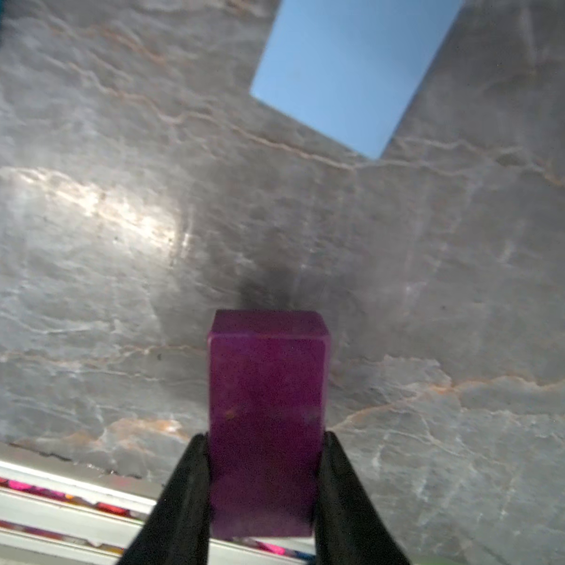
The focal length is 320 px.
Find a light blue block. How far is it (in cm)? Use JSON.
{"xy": [348, 55], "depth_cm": 5.8}
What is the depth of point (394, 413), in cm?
11.3
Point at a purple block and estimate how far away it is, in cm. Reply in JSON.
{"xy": [270, 350], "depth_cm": 7.3}
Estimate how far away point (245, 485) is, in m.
0.08
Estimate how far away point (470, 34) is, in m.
0.07
